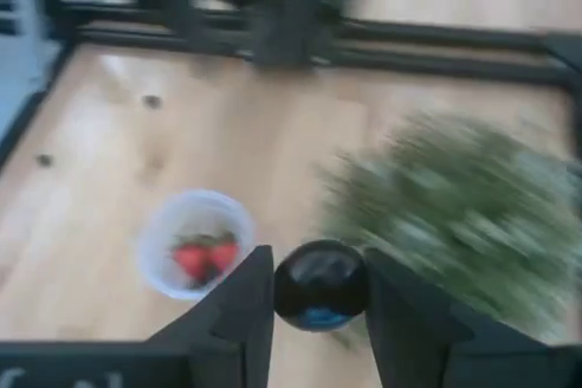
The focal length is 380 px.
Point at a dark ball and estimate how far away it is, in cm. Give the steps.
Pixel: (321, 273)
Edge pixels: (321, 240), (321, 330)
Size in pixels = 330 - 240 = 90 px
Real size ≈ 2.3 cm
Depth = focal length · real size / size in pixels = 380 · 2.3 / 90 = 9.7 cm
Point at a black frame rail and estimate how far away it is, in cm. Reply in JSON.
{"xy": [76, 19], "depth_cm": 64.0}
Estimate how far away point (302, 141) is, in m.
0.500
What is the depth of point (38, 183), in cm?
54.5
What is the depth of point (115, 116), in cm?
57.8
